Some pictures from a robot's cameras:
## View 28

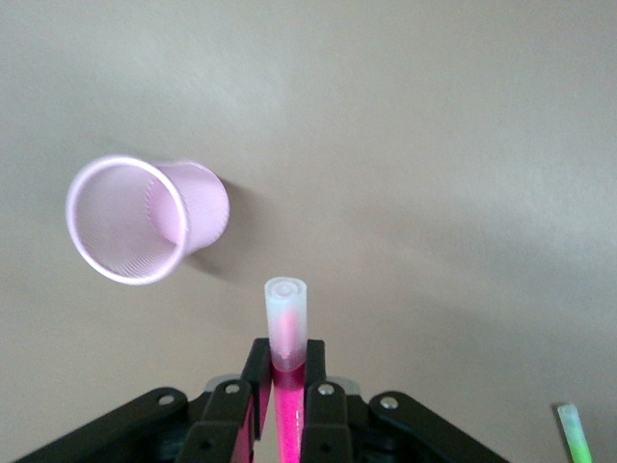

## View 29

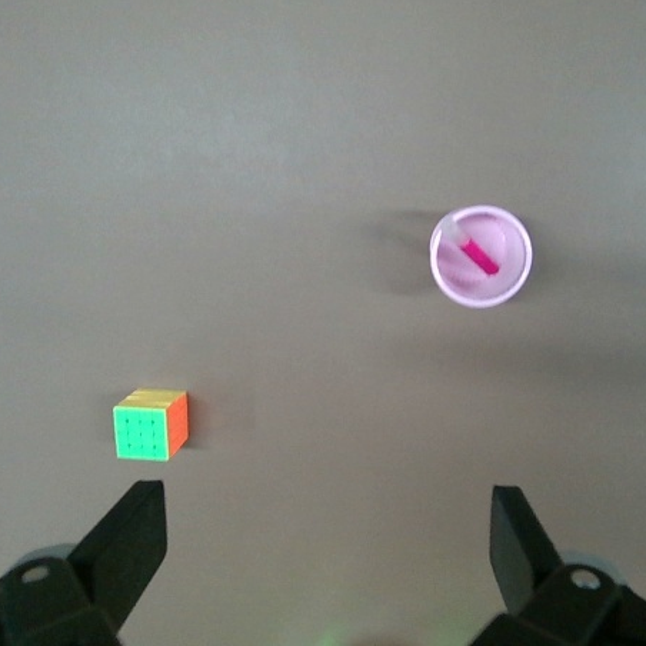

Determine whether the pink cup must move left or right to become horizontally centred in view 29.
Left.
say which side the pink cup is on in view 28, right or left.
Left.
